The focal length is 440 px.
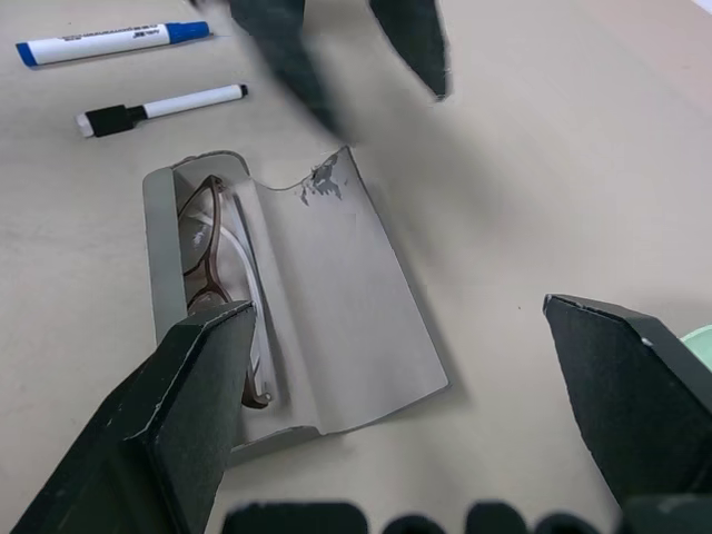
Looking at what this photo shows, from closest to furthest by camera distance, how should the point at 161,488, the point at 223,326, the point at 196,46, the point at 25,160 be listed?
the point at 161,488, the point at 223,326, the point at 25,160, the point at 196,46

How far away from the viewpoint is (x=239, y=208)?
0.220 meters

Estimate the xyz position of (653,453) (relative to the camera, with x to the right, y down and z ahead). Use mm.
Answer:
(47, 29, 67)

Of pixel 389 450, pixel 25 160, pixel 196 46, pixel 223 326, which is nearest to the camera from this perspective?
pixel 223 326

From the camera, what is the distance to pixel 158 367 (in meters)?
0.068

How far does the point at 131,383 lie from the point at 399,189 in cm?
22.2

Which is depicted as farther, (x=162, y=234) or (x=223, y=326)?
(x=162, y=234)

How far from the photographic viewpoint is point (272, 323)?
0.191 m

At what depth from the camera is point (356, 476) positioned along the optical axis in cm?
17.5

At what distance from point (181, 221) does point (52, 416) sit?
0.323 feet

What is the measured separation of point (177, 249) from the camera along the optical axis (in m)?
0.196

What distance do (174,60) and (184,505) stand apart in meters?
0.311

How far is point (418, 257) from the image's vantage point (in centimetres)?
24.1

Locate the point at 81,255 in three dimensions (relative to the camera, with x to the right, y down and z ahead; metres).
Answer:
(-0.130, -0.006, 0.209)

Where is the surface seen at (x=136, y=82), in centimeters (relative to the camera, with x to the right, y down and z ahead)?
(-13.8, -11.9, 27.9)

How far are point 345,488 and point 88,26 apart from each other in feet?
1.116

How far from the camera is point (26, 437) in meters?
0.171

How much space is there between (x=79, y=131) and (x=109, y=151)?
0.025 m

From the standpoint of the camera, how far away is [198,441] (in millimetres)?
69

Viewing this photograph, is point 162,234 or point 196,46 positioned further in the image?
point 196,46

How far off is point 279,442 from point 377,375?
49 millimetres

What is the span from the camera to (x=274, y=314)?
0.194m

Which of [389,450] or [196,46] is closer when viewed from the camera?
[389,450]
